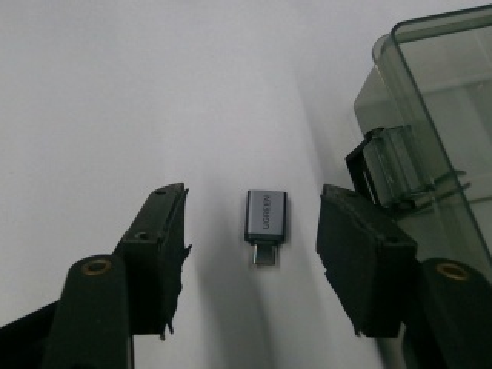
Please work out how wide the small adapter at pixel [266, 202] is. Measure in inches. That'd be about 0.5 inches.
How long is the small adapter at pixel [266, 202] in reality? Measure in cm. around 2.6 centimeters
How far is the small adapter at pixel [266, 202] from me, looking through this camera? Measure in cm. That's 12.0 centimeters.
